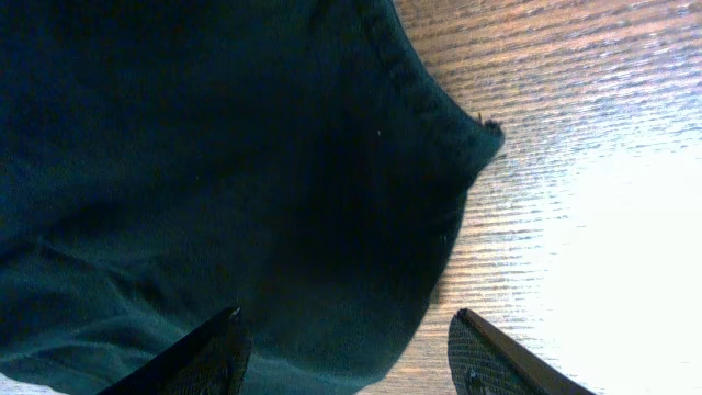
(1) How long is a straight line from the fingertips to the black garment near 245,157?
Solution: 54 millimetres
